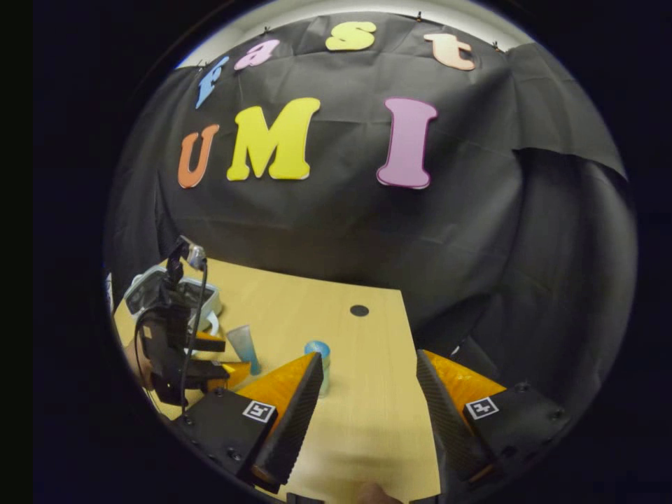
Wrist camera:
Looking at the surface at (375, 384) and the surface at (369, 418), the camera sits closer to the surface at (369, 418).
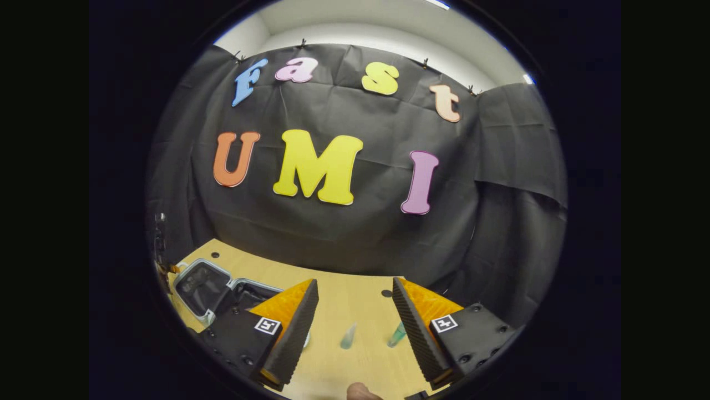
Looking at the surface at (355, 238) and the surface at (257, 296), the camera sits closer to the surface at (257, 296).
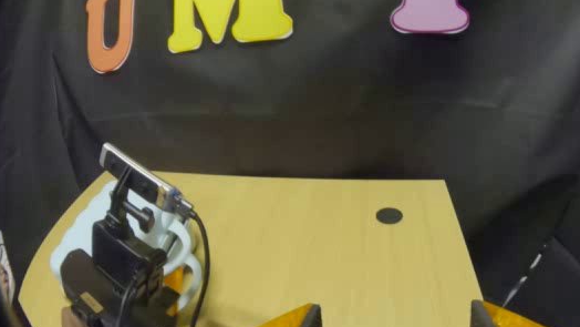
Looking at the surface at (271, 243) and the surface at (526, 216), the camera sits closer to the surface at (271, 243).
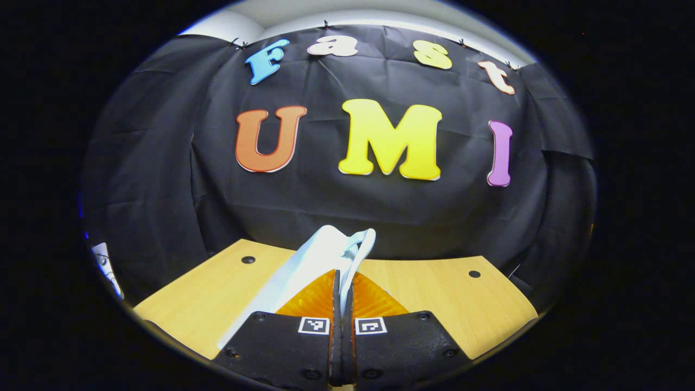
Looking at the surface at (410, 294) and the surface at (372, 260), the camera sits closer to the surface at (410, 294).
